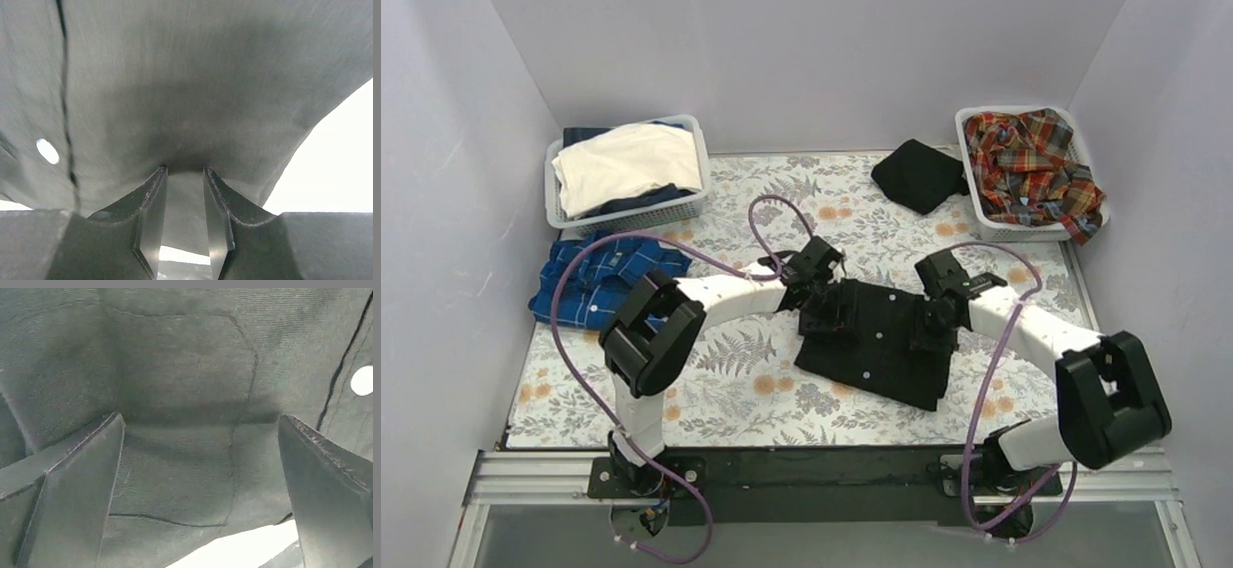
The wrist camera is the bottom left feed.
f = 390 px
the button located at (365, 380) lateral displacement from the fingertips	Right 8 centimeters
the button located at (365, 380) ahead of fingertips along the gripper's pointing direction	3 centimeters
